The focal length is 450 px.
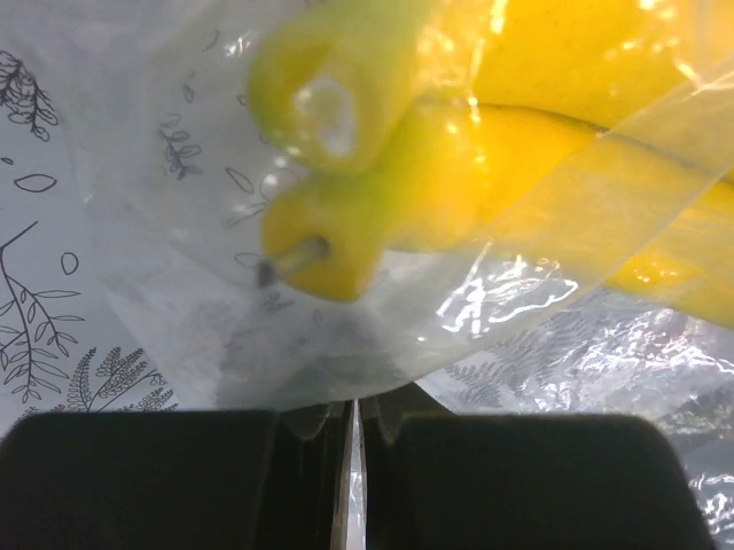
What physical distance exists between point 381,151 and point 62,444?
0.088 meters

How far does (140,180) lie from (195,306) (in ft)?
0.131

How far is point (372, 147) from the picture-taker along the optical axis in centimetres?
10.3

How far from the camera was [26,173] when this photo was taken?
89mm

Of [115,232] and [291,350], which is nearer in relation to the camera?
[115,232]

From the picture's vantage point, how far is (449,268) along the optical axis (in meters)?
0.143

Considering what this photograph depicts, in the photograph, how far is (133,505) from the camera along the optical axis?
29 mm

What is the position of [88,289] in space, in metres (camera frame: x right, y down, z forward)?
(-0.066, 0.002, 0.109)

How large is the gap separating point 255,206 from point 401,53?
0.048 metres

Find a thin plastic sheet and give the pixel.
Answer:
(344, 344)

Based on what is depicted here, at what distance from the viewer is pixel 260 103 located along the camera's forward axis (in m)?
0.093

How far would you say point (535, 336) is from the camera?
0.633 feet

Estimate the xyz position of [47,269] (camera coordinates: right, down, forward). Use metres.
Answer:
(-0.072, -0.002, 0.103)

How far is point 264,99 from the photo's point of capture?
9.3cm

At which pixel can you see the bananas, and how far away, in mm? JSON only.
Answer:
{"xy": [459, 172], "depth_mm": 113}

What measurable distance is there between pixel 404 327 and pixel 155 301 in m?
0.079

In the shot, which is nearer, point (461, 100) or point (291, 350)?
point (461, 100)

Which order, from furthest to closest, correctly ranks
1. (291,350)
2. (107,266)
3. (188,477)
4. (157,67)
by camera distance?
1. (291,350)
2. (107,266)
3. (157,67)
4. (188,477)

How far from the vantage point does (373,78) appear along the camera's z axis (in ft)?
0.311
